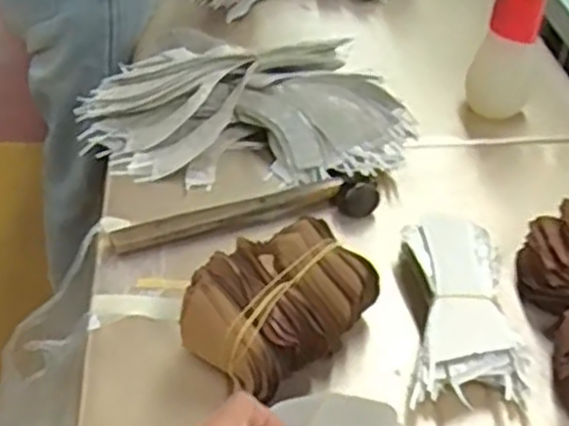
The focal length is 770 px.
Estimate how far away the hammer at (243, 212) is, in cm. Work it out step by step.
Edges: (107, 234), (379, 193)
Real span parallel to the image plane ≈ 24.6 cm
Span in the image = sqrt((379 - 107)^2 + (234 - 193)^2) = 275 px
Distance = focal length * real span / span in the image = 770 * 24.6 / 275 = 68.9 cm
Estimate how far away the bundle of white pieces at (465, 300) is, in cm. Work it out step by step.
Edges: (461, 218), (469, 407)
Real span parallel to the image plane ≈ 14.8 cm
Span in the image = sqrt((469 - 461)^2 + (407 - 218)^2) = 189 px
Distance = focal length * real span / span in the image = 770 * 14.8 / 189 = 60.3 cm
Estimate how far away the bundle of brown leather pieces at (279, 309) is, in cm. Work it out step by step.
Edges: (327, 224), (204, 361)
Real span parallel to the image plane ≈ 13.8 cm
Span in the image = sqrt((327 - 204)^2 + (361 - 224)^2) = 184 px
Distance = focal length * real span / span in the image = 770 * 13.8 / 184 = 57.8 cm
